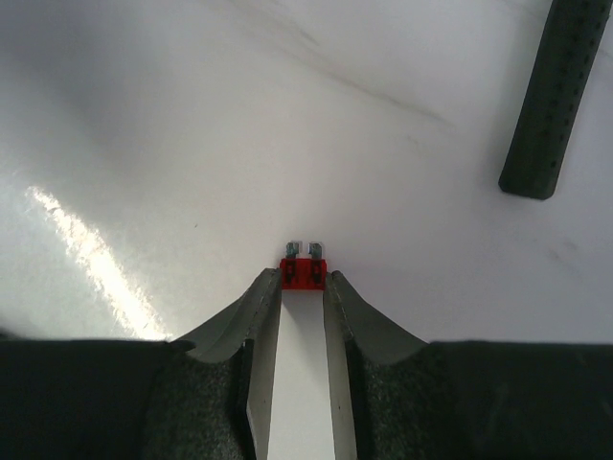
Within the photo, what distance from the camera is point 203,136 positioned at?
0.470 ft

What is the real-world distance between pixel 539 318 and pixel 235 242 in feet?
0.426

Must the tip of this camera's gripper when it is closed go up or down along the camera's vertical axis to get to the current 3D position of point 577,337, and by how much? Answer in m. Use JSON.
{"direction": "down", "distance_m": 0.026}

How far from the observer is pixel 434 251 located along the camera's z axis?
0.151 metres

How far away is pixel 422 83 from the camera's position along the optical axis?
0.140m

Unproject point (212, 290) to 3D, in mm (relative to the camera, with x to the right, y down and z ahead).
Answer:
(-40, 24, 153)

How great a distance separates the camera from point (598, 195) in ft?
0.483

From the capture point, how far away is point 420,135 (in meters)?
0.143

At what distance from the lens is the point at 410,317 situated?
15.6 centimetres

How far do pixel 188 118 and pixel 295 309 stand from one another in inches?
3.38

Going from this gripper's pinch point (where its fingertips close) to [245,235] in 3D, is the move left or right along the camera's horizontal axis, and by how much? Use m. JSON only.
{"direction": "left", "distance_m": 0.020}

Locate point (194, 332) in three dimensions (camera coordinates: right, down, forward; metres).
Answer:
(-0.025, 0.022, 0.083)

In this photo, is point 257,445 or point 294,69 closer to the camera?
point 257,445

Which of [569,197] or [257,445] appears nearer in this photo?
[257,445]

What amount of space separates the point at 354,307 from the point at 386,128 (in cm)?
7.5

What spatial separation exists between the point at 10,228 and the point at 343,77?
14.4 centimetres

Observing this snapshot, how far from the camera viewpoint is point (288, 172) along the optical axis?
14.6 centimetres

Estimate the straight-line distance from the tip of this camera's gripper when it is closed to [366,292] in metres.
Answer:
0.030

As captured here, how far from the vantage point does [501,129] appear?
0.143 meters

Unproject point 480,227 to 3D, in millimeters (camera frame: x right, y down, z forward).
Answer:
(68, -2, 149)

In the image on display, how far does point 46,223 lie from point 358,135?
0.421 feet

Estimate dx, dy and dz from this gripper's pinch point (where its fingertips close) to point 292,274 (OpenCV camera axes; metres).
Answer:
(-0.001, -0.002, -0.002)

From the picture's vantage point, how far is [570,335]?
157 mm

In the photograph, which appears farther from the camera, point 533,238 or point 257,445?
point 533,238

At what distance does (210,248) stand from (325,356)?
6.5 centimetres
